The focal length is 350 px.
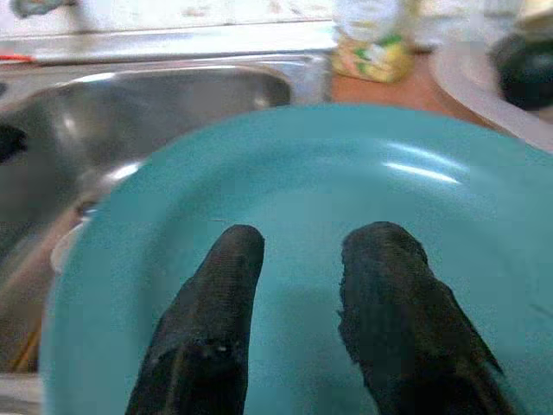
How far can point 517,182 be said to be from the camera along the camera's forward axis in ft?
0.559

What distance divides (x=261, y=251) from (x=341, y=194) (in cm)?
11.1

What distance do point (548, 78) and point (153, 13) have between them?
481mm

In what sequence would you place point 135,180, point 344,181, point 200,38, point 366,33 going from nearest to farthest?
point 135,180 → point 344,181 → point 366,33 → point 200,38

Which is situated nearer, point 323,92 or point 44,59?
point 323,92

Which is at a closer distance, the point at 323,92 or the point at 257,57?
the point at 323,92

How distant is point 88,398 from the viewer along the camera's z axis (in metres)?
0.101

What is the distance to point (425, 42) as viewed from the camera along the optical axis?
0.409 metres

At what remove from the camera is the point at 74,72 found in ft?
1.563

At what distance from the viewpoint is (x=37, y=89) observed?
0.445 metres

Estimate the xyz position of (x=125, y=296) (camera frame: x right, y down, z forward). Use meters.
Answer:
(-0.057, 0.035, 0.132)

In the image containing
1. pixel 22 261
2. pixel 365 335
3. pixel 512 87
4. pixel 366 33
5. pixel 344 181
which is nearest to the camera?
pixel 365 335

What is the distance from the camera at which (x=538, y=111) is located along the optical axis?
0.243 meters

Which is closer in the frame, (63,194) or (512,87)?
(512,87)

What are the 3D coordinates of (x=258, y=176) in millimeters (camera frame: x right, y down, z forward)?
(-10, -16, 198)

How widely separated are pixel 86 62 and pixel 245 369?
0.572 m

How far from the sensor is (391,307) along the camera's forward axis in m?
0.066

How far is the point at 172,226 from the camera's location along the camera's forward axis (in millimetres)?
165

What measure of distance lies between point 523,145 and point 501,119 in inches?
2.85

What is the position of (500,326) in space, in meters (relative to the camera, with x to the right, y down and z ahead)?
(0.086, 0.047, 0.132)

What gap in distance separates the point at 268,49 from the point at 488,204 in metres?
0.359

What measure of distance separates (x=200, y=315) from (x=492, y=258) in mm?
146

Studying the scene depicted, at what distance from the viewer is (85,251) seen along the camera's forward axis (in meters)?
0.138
